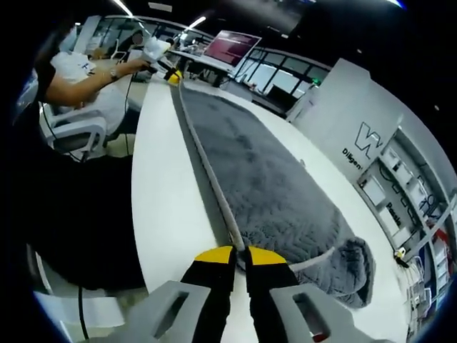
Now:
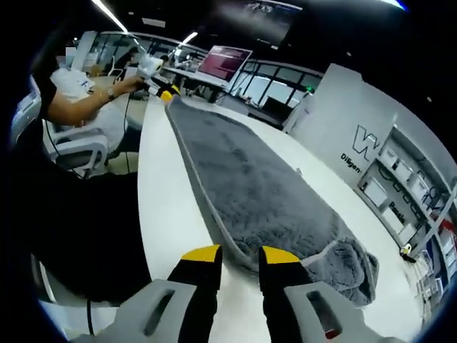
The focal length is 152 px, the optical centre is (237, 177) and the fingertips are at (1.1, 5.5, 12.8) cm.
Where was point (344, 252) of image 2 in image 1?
[351, 255]
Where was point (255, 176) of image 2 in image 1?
[259, 164]
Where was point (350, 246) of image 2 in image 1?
[359, 248]
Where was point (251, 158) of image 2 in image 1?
[255, 146]
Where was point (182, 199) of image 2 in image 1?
[182, 186]
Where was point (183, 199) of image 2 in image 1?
[183, 187]
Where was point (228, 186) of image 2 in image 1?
[232, 174]
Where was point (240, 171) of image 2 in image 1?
[245, 158]
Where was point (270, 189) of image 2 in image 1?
[274, 180]
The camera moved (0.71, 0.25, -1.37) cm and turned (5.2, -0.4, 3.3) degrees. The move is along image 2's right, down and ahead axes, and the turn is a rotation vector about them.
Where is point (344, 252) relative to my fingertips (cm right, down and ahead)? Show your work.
In image 1: (351, 255)
Lens distortion: too large to triangulate
Depth ≈ 15.6 cm
Right of the camera ≈ 15.1 cm
Down from the camera ≈ 10.6 cm
Offset = (right, down, depth) - fingertips = (15.1, 10.6, 15.6) - (1.1, 5.5, 12.8) = (14.0, 5.1, 2.8) cm
Between the fingers? no
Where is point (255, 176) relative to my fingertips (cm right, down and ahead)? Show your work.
In image 1: (259, 164)
Lens distortion: small
With the camera's turn undone = (259, 164) rotated by (-5.2, 0.4, -3.3) degrees = (260, 177)
Disparity in x = 260 - 255 = 5 px, too small to triangulate
Depth ≈ 27.9 cm
Right of the camera ≈ 3.2 cm
Down from the camera ≈ -0.3 cm
Offset = (right, down, depth) - fingertips = (3.2, -0.3, 27.9) - (1.1, 5.5, 12.8) = (2.1, -5.8, 15.1) cm
Between the fingers? no
